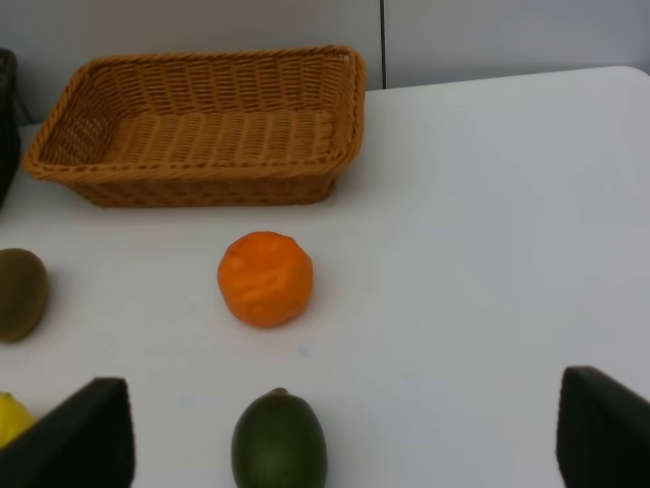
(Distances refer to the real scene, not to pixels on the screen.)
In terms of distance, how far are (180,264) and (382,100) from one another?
0.289 meters

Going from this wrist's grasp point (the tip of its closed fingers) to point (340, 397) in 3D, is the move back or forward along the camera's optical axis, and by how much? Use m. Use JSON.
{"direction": "forward", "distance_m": 0.300}

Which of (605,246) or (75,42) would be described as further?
(75,42)

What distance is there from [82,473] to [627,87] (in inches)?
26.26

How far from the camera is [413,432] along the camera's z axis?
0.397 metres

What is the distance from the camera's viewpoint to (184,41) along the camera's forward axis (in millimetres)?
673

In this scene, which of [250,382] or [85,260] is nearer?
[250,382]

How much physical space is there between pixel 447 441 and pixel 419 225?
0.195m

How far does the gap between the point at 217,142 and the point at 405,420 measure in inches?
14.10

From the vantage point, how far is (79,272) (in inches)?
20.63

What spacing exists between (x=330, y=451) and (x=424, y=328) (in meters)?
0.115

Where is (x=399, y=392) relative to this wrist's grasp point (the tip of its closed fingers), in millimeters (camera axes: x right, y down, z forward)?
(47, 68, 298)

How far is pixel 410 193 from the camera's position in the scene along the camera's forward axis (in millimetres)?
554

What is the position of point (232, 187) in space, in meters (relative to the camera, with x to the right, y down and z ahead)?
(-0.079, -0.052, 0.530)

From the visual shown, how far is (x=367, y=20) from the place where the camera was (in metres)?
0.653

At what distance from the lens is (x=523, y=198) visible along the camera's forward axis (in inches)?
21.05

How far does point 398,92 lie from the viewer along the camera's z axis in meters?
0.667

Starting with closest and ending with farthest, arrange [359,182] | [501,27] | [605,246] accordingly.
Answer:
[605,246] → [359,182] → [501,27]

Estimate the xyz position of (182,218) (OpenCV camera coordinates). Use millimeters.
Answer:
(-129, -28, 560)

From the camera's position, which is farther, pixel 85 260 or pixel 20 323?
pixel 85 260

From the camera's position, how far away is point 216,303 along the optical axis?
487 millimetres

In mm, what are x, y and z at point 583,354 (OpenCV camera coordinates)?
(179, 73, 425)

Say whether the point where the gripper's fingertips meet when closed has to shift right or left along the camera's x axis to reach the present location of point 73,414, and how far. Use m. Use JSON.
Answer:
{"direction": "left", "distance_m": 0.045}

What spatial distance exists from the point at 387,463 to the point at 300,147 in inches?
13.13

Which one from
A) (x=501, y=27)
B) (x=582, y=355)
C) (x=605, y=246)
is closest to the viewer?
(x=582, y=355)

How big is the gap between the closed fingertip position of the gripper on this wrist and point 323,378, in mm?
317

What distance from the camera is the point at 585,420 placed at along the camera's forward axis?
0.108 meters
